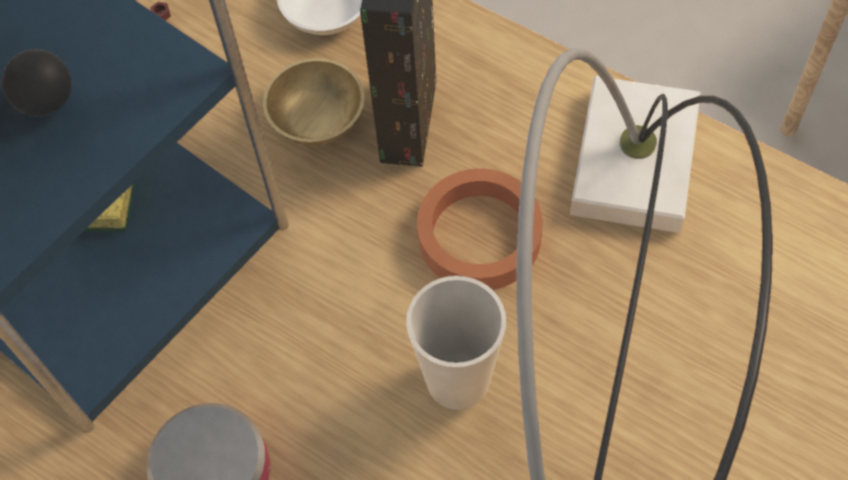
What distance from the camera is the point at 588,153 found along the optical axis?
95.9cm

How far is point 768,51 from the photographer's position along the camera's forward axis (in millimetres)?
2183

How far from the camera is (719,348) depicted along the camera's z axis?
0.902 m

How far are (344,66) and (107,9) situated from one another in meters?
0.248

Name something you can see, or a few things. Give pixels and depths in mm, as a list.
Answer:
- box (400, 75): 880 mm
- bowl (313, 101): 1022 mm

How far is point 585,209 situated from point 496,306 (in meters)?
0.173

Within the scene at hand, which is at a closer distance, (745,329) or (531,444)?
(531,444)

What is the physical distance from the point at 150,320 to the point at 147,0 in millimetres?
335

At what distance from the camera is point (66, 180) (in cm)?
74.5

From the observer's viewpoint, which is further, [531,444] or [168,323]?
[168,323]

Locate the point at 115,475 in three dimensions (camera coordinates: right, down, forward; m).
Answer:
(-0.228, 0.174, 0.872)

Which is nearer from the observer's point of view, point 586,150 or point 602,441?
point 602,441

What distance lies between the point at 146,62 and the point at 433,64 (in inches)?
11.10

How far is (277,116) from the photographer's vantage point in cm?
100.5

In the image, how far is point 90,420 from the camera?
88.4cm

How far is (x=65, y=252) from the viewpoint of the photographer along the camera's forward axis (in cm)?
94.8

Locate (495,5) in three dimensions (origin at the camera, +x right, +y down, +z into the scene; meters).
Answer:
(0.137, -0.449, 2.259)

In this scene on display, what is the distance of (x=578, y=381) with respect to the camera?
89.4 centimetres
